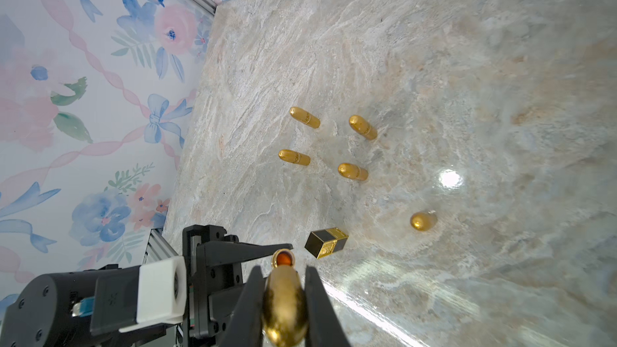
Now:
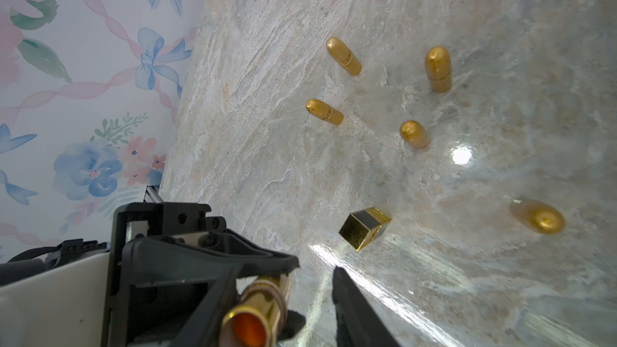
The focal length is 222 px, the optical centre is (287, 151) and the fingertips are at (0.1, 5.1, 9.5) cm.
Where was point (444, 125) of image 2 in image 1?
[375, 163]
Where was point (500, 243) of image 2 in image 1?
[417, 245]
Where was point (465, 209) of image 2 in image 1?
[394, 222]
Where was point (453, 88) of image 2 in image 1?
[378, 136]
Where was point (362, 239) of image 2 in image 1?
[320, 249]
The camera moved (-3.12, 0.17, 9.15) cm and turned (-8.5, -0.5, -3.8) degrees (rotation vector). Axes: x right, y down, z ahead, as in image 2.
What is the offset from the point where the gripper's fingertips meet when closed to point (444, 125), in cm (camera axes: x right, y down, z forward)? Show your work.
Same point in image 1: (375, 163)
Lens distortion: small
Corrected for the turn = (375, 163) rotated by (8.5, 0.5, 3.8) degrees = (377, 136)
Disparity in x = 377 - 444 = -67 px
Pixels from centre = 377 - 287 = 90 px
Depth = (focal length * move right - pixels from centre * move ahead) / disparity = (222 * (-3.12) - 90 * 9.15) / (-67) = (-692.64 - 823.5) / (-67) = -1516.14 / (-67) = 22.6 cm
Right of the camera: about 16.1 cm
Down from the camera: about -2.4 cm
From the fingertips = (right, down, depth) - fingertips = (16.1, -2.4, 22.6) - (0.1, 5.1, 9.5) = (16.0, -7.5, 13.1) cm
Would the fingertips close on that exact spot? no
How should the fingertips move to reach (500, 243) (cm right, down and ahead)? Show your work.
Same point in image 1: (417, 245)
Lens distortion: small
Corrected for the turn = (417, 245) rotated by (8.5, 0.5, 3.8) degrees = (408, 216)
Disparity in x = 408 - 500 = -92 px
Pixels from centre = 408 - 287 = 121 px
Depth = (focal length * move right - pixels from centre * move ahead) / disparity = (222 * (-3.12) - 121 * 9.15) / (-92) = (-692.64 - 1107.15) / (-92) = -1799.79 / (-92) = 19.6 cm
Right of the camera: about 18.9 cm
Down from the camera: about 7.6 cm
From the fingertips = (right, down, depth) - fingertips = (18.9, 7.6, 19.6) - (0.1, 5.1, 9.5) = (18.8, 2.5, 10.1) cm
Would the fingertips close on that exact spot? no
